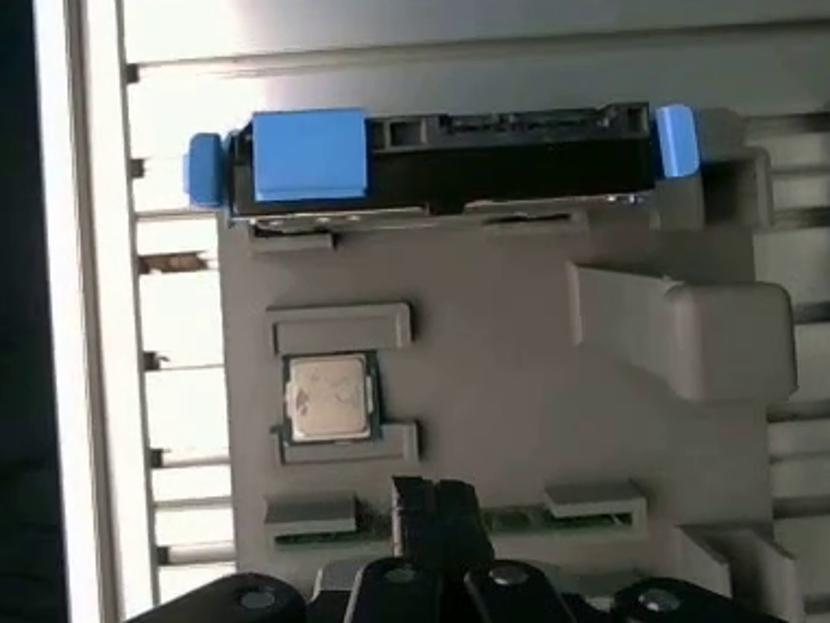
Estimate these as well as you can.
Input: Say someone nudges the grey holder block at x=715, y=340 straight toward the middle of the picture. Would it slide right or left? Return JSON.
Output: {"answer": "left"}
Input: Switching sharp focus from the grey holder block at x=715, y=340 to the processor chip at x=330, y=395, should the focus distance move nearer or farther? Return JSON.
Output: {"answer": "farther"}
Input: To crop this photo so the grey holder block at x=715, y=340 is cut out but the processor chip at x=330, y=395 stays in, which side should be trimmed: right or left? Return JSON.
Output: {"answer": "right"}
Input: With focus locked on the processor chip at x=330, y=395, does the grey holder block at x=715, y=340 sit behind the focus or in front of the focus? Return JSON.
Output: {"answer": "in front of the focus"}
